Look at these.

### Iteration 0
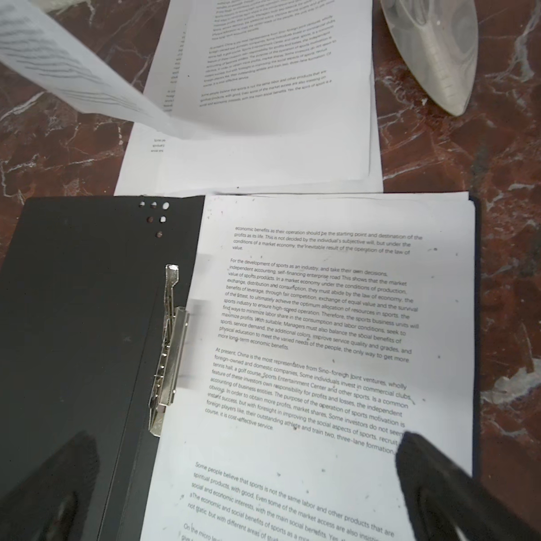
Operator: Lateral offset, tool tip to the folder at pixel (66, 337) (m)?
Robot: 0.177 left
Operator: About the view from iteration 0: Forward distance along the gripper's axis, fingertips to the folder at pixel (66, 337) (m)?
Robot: 0.190

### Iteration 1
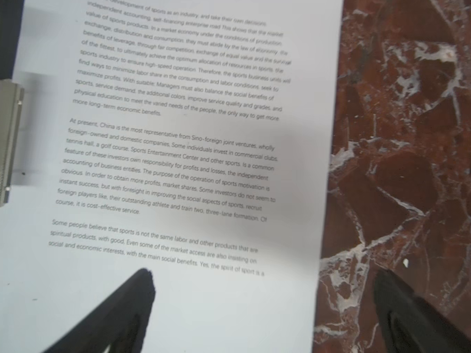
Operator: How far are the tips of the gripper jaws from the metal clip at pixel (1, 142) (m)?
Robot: 0.164

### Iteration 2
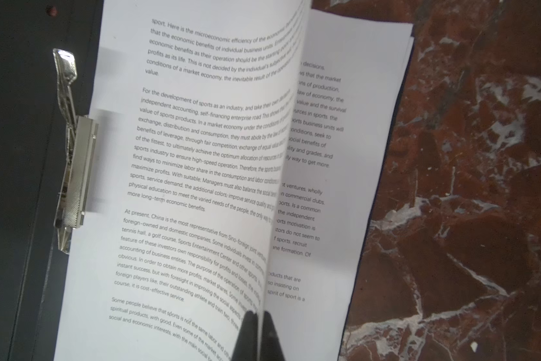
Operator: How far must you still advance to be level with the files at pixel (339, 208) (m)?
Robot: 0.081

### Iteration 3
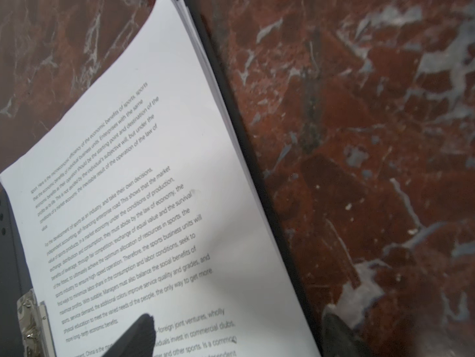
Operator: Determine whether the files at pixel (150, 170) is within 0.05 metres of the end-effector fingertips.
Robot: No.
